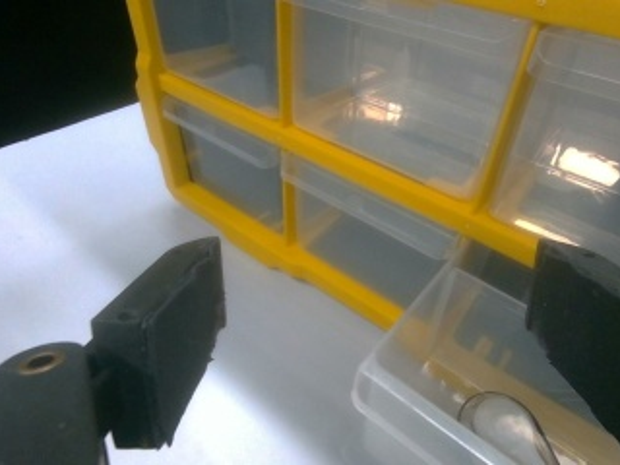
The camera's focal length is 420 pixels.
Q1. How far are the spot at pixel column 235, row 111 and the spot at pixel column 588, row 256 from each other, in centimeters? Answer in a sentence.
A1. The spot at pixel column 235, row 111 and the spot at pixel column 588, row 256 are 22.9 centimeters apart.

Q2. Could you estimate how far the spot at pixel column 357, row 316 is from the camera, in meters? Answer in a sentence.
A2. The camera is separated from the spot at pixel column 357, row 316 by 0.294 meters.

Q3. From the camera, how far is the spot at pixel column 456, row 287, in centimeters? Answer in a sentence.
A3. In this image, the depth of the spot at pixel column 456, row 287 is roughly 20.1 centimeters.

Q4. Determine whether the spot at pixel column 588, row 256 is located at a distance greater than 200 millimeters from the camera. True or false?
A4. false

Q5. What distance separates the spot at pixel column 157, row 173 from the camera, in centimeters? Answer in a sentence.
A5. The camera is separated from the spot at pixel column 157, row 173 by 42.0 centimeters.

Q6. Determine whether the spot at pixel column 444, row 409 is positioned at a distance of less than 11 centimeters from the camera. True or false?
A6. false

